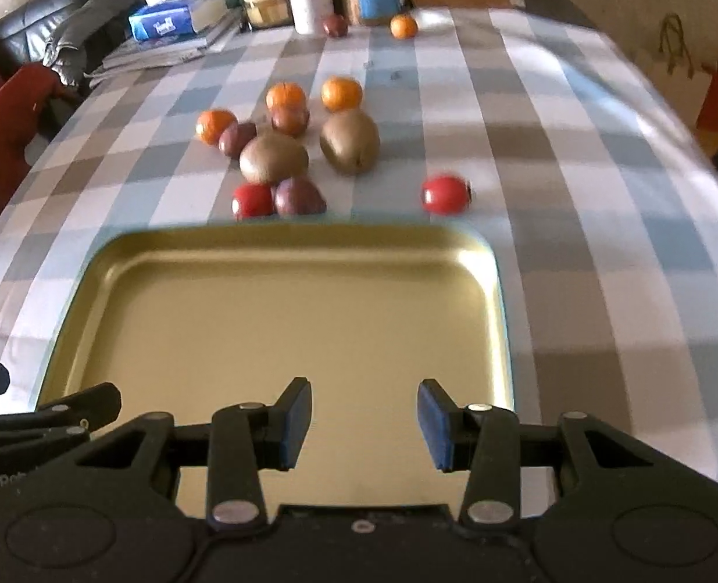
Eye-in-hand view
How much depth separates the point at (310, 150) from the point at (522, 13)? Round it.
0.18m
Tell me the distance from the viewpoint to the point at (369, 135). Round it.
0.35m
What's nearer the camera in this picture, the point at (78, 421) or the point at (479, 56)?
the point at (78, 421)
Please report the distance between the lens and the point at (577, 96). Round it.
0.43m
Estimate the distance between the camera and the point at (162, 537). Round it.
0.05m
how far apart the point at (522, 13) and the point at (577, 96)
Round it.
0.27m
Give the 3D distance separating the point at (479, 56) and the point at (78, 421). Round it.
0.57m
